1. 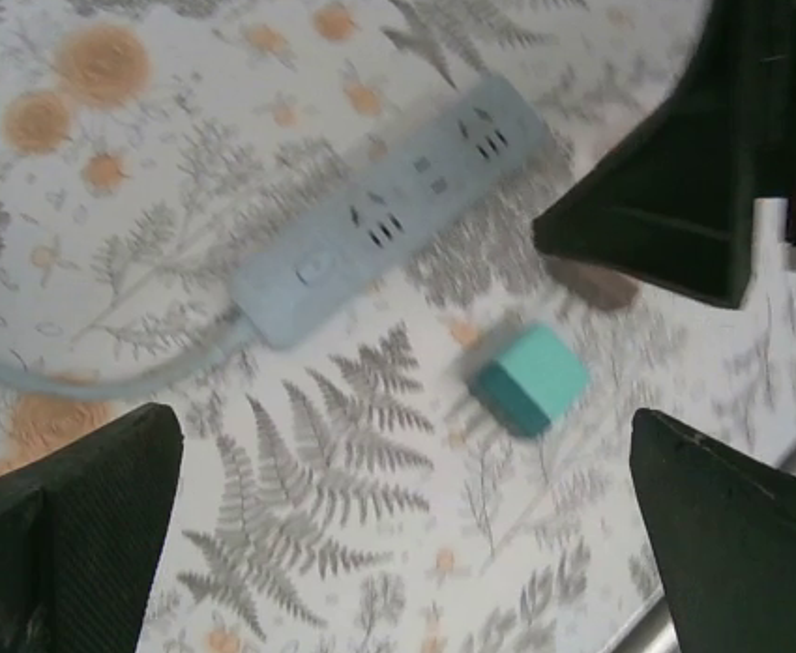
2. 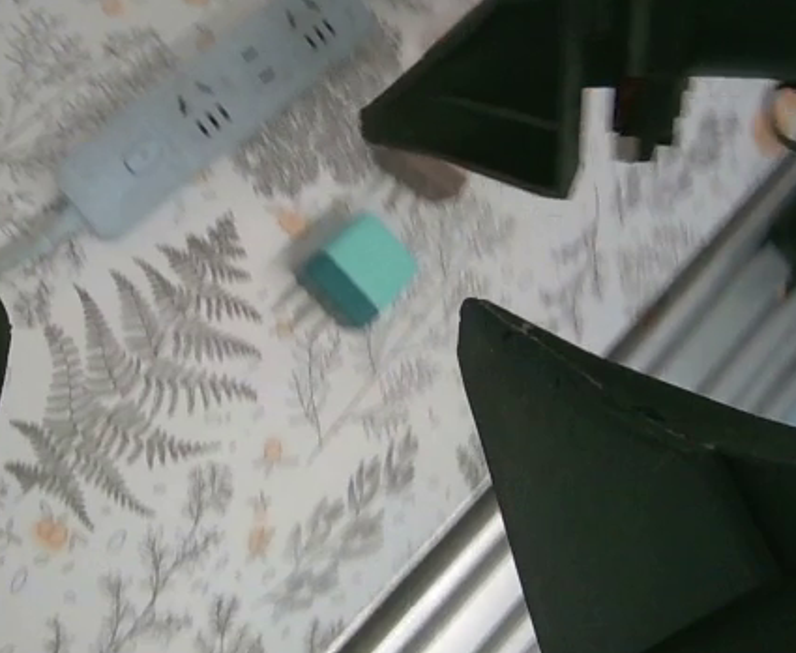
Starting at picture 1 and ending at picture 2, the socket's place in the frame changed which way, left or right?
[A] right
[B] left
[B] left
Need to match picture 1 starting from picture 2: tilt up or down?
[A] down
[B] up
[B] up
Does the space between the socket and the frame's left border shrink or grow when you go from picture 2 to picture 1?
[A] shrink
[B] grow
[B] grow
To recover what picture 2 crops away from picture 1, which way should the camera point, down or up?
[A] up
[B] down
[A] up
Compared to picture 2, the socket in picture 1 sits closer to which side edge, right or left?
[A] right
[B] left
[A] right
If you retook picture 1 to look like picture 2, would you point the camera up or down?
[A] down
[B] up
[A] down
